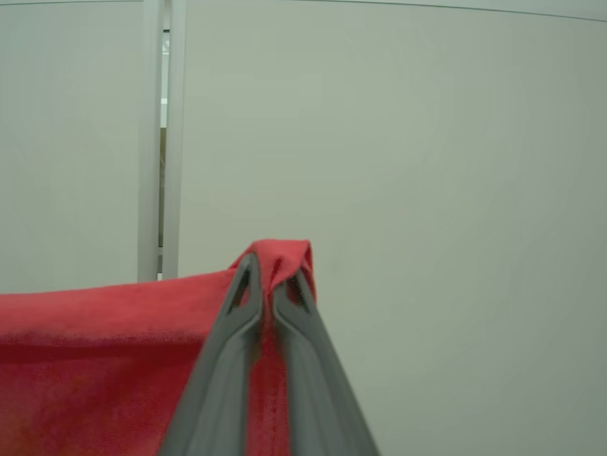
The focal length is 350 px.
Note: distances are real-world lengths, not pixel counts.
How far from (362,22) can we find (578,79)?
1.377 feet

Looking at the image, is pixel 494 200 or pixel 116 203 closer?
pixel 116 203

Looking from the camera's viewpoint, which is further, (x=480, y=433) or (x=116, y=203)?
(x=480, y=433)

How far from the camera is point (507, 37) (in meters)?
0.701

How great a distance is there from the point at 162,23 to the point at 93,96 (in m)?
0.199

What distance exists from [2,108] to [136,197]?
0.329 m

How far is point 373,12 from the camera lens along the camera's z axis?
2.277 ft

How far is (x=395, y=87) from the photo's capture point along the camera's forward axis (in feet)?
2.304

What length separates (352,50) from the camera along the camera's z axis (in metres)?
0.690

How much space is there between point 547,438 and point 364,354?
430mm

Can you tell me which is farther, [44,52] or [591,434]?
[591,434]

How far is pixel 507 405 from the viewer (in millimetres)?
737

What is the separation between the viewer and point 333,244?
0.689 metres

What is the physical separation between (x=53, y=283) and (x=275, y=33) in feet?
2.175

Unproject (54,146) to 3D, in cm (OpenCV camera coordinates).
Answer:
(-49.5, -16.4, 62.1)

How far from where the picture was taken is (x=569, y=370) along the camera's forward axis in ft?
2.483

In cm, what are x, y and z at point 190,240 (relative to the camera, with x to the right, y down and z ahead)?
(-22.0, 2.4, 65.0)

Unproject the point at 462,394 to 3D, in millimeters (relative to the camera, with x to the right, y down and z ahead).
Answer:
(315, 333, 722)

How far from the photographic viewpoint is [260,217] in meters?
0.670

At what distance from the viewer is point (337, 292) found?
2.259 feet

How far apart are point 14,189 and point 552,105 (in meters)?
1.078
